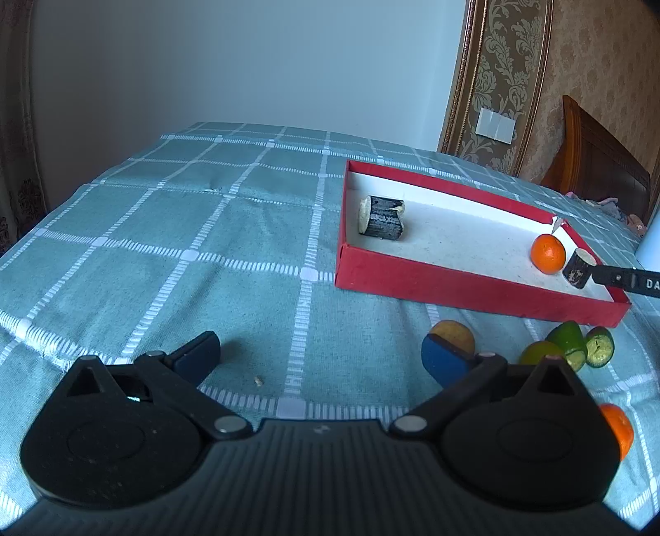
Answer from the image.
Question: So how far away from us is the spot at pixel (397, 212) in this picture (mm)?
Answer: 243

Question: From this vantage point, how far off is the spot at pixel (496, 55) (mm)?
Answer: 668

Question: Is the spot at pixel (139, 253) farther from the camera than the spot at pixel (288, 25)?
Answer: no

Question: i need the depth for the spot at pixel (397, 15)
I need it in mm.
Answer: 634

Question: Can you tell how much farther the camera is from the spot at pixel (135, 214) than from the spot at pixel (168, 391) (mm)?
Answer: 181

